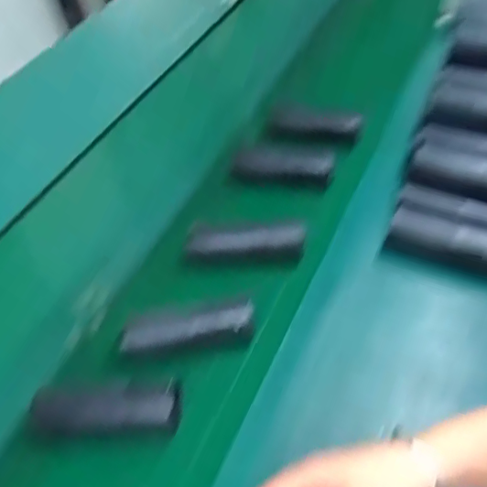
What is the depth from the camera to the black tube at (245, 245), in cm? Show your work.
Opposite edges: (185, 245), (304, 241)
Real size across the view ≈ 16.6 cm
Size in the image = sqrt((304 - 185)^2 + (245 - 241)^2) = 119 px
Focal length ≈ 510 px
Distance from the camera = focal length * real size / size in the image = 510 * 16.6 / 119 = 71.1 cm
